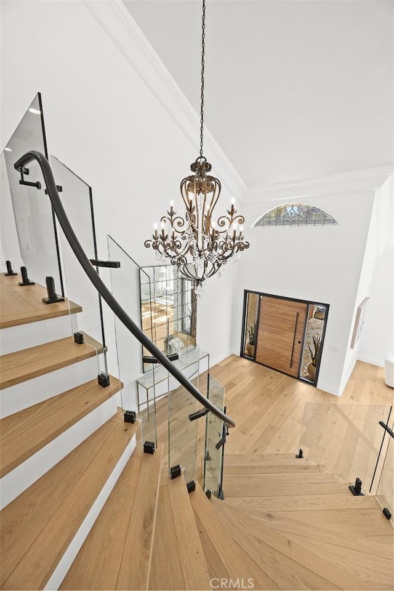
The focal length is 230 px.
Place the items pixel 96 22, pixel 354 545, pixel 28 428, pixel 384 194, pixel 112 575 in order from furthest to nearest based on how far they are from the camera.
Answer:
1. pixel 384 194
2. pixel 96 22
3. pixel 354 545
4. pixel 28 428
5. pixel 112 575

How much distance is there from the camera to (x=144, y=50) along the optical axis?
288 centimetres

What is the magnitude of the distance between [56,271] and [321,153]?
4182 mm

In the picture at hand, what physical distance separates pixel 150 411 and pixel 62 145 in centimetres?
318

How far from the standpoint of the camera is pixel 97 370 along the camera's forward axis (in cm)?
146

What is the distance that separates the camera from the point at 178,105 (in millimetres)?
3504

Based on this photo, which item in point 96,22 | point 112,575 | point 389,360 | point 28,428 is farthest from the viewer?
point 389,360

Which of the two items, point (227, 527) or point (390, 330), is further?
point (390, 330)

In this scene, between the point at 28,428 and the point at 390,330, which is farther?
the point at 390,330

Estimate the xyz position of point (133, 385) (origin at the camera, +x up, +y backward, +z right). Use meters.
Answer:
(-1.35, -3.42, -0.95)

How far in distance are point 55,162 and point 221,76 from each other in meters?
2.77

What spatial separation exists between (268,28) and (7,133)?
284 centimetres

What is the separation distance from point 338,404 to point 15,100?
629 centimetres

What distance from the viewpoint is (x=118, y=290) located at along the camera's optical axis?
273 centimetres

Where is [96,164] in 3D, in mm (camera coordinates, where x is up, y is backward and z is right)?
(1623, -2795, -1243)

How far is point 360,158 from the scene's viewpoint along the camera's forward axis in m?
3.53

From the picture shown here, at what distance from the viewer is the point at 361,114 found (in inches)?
114

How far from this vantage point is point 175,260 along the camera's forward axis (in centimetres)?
247

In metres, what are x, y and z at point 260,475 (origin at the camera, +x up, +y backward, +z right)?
(-2.03, -2.55, 0.71)

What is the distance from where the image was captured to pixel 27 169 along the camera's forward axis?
1565 millimetres

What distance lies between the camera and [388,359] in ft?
16.8

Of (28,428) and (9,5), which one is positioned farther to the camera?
(9,5)

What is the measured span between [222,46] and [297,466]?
519 cm
